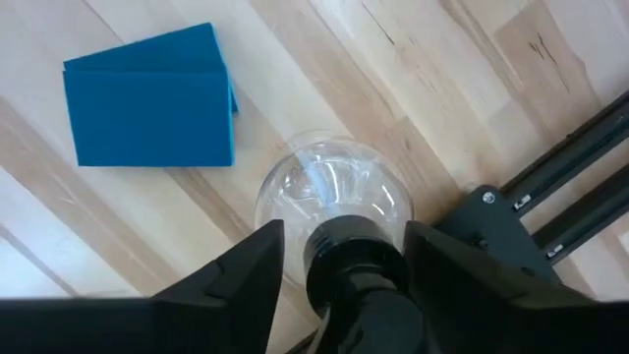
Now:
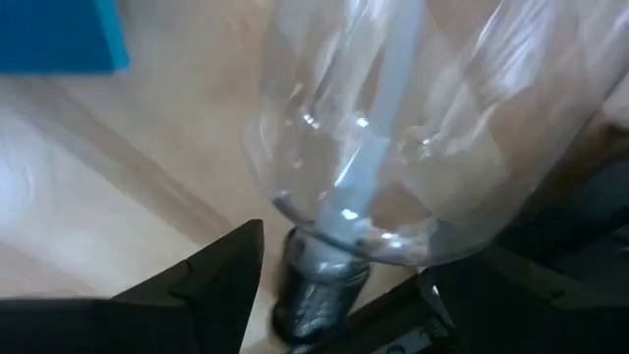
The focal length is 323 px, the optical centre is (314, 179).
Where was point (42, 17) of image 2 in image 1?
[211, 146]
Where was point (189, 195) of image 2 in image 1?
[244, 226]
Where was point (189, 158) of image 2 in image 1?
[246, 206]
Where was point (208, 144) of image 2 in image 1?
[257, 199]
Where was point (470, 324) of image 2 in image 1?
on the gripper
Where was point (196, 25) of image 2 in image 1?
[257, 147]
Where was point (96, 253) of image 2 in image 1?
[189, 261]
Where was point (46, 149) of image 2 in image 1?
[181, 201]
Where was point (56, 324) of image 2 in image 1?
on the gripper
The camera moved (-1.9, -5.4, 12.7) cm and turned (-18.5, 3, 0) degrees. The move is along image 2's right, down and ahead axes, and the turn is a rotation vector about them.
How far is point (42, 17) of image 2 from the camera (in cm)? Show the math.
Match in image 1: (211, 146)
Lens distortion: small
Corrected for the turn = (211, 146) rotated by (18.5, -3, 0) degrees = (181, 31)
Parallax in x = 181 - 42 = 139 px
Pixels from centre = 181 - 314 = -133 px
Depth = (focal length * move right - pixels from centre * move ahead) / parallax = (323 * (-1.9) - (-133) * 12.7) / 139 = (-613.7 - (-1689.1)) / 139 = 1075.4 / 139 = 7.7 cm
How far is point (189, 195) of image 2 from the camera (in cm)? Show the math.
Match in image 1: (244, 226)
Lens distortion: small
Corrected for the turn = (244, 226) rotated by (18.5, -3, 0) degrees = (225, 121)
Parallax in y = 121 - 195 = -74 px
Pixels from centre = 121 - 179 = -58 px
Depth = (focal length * move down - pixels from centre * move ahead) / parallax = (323 * (-5.4) - (-58) * 12.7) / (-74) = (-1744.2 - (-736.6)) / (-74) = -1007.6 / (-74) = 13.6 cm
